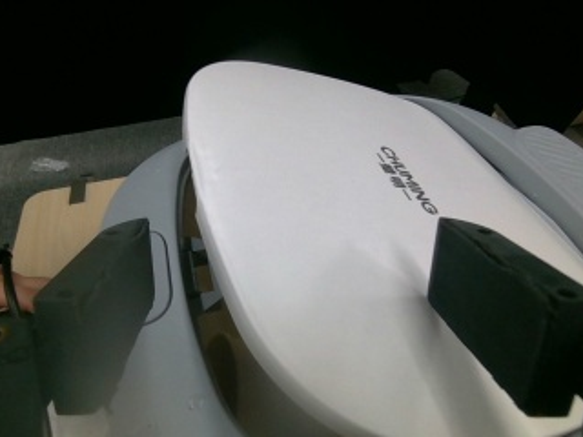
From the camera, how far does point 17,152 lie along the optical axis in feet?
5.145

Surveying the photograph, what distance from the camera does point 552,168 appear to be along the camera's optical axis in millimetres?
181

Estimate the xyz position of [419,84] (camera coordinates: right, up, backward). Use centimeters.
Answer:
(53.9, 56.7, -172.4)

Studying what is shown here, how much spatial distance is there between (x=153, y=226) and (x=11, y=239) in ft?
4.731

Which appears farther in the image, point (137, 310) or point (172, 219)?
point (172, 219)

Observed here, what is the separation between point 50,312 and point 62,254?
454 mm

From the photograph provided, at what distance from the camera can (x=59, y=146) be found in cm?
159.1

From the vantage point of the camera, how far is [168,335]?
5.00 inches

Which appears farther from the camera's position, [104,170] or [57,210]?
[104,170]

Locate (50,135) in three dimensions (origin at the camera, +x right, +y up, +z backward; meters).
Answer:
(-0.945, 0.326, -1.466)

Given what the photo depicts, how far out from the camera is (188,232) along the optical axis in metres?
0.167

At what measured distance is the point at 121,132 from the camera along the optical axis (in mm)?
1657

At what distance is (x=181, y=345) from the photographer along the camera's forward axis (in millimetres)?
125

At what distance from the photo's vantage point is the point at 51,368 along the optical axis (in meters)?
0.062

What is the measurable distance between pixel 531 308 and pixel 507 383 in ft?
0.054

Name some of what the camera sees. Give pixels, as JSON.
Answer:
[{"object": "white lid", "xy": [327, 208]}]

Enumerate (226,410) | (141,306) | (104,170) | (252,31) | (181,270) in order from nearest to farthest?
(141,306)
(226,410)
(181,270)
(252,31)
(104,170)
